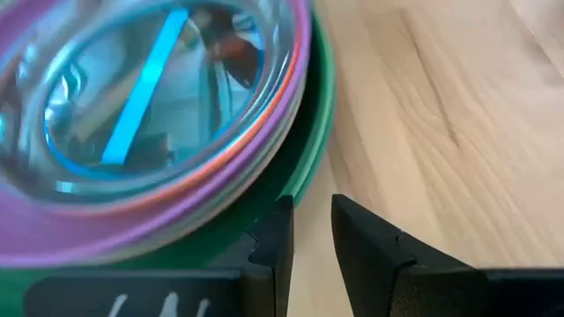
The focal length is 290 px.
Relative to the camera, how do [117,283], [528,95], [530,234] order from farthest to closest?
[528,95]
[530,234]
[117,283]

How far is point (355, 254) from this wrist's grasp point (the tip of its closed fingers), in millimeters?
32

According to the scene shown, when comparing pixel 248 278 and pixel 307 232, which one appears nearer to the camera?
pixel 248 278

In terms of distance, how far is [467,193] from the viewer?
0.485ft

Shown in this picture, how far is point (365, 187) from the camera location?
0.157m

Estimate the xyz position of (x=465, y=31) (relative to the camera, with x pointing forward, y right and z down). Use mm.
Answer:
(186, 119, -85)

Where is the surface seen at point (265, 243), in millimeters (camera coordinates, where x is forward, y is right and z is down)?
(66, -4, 19)

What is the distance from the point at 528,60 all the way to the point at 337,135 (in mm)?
125

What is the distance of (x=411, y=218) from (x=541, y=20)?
0.512 ft

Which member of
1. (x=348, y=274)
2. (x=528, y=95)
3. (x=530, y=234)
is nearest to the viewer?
(x=348, y=274)

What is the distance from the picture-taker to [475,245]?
140 mm

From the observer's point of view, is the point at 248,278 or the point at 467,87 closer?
the point at 248,278

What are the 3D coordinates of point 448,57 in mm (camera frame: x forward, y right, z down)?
(180, 104, -66)

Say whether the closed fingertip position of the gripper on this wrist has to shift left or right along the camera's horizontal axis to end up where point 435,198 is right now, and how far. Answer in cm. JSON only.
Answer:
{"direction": "right", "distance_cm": 6.9}

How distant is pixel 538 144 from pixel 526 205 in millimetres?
36

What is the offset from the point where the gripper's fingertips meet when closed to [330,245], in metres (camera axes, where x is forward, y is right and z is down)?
(0.038, 0.013, 0.024)

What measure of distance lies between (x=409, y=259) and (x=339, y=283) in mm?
89

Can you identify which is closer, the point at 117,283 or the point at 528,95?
the point at 117,283

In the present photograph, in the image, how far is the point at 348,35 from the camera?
0.657ft

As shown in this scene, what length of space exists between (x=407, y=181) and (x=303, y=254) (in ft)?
0.224

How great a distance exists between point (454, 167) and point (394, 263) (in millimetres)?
118

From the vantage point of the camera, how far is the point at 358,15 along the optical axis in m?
0.206

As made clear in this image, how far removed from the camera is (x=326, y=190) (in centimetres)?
16.0

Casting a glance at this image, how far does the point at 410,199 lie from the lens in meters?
0.151

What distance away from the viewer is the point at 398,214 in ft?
0.489

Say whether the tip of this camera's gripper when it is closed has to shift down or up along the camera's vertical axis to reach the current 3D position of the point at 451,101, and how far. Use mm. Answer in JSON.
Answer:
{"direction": "up", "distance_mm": 55}

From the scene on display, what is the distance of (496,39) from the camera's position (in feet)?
0.588
